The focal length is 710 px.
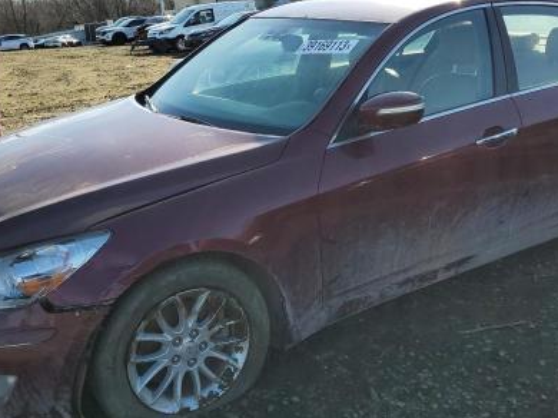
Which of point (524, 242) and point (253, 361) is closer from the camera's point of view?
point (253, 361)

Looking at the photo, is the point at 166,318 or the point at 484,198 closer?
the point at 166,318

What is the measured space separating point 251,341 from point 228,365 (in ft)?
0.45

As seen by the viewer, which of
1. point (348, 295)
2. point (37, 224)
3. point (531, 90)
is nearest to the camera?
point (37, 224)

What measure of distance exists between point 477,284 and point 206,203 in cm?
203

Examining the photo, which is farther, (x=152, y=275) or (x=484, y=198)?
(x=484, y=198)

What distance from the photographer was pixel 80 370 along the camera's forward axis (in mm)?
2629

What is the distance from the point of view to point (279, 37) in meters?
3.90

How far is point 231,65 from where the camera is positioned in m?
3.97

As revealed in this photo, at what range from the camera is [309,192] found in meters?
2.98

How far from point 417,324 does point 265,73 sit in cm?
152

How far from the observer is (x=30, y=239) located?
2.57 metres

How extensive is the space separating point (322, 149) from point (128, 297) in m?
1.03

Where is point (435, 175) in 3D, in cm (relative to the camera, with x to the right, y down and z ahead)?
(74, -16, 334)

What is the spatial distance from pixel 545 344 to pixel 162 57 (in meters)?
22.1

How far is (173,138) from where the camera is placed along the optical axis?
323 centimetres

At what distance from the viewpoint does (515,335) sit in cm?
357

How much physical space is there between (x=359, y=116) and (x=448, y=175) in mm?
576

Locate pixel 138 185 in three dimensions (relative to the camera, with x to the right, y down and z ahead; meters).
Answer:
(-0.55, -0.09, 2.77)

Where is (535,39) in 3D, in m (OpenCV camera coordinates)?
(1.43, -0.95, 3.95)

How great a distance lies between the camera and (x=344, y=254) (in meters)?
3.13

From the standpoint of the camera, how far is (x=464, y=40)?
3.66 metres

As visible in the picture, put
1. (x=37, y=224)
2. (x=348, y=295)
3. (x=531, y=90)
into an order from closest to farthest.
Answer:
(x=37, y=224) < (x=348, y=295) < (x=531, y=90)
